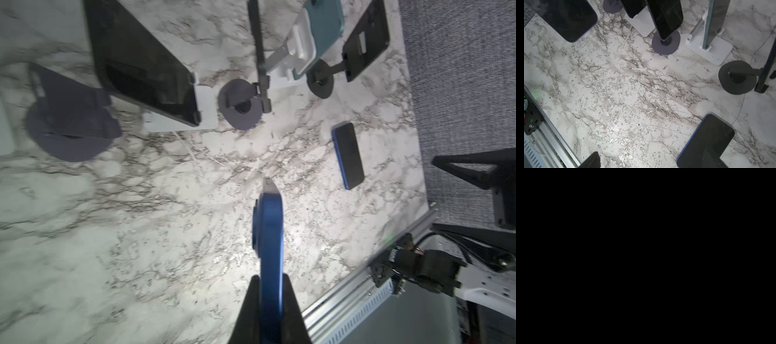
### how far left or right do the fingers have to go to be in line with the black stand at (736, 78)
9.1 inches right.

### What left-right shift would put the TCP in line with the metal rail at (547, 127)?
12.5 inches left.

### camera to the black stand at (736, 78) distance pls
10.9 inches.

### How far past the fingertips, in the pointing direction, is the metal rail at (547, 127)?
8.8 inches.

